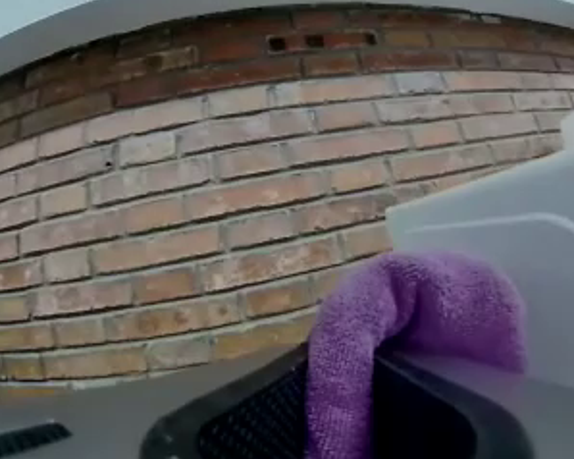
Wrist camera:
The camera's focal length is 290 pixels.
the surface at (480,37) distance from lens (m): 0.521
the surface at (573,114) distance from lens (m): 0.409
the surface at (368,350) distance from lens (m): 0.094
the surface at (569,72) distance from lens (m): 0.522
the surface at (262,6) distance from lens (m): 0.475
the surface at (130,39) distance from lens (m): 0.513
